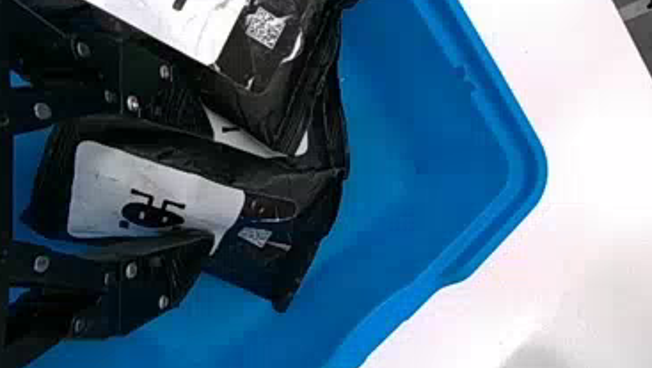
Q1. How distant is the small printed square at (265, 27) from the point at (50, 221)? (Unit: inches) Return JSON.
A1. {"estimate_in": 4.8}

Q2. Okay, the point at (528, 136) versus the point at (555, 276): which one's closer to the camera? Return JSON.
A2. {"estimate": "point at (528, 136)"}

Q3. How far into the scene is the small printed square at (265, 27), counting from the camera? (Unit: inches) Return JSON.
A3. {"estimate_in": 6.8}

Q4. I need to know which is nearer the camera, the white label at (150, 192) or the point at (647, 228). Return JSON.
A4. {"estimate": "white label at (150, 192)"}

Q5. The point at (199, 212) is how far from the white label at (150, 192)? (Unit: inches) Return JSON.
A5. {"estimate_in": 0.8}

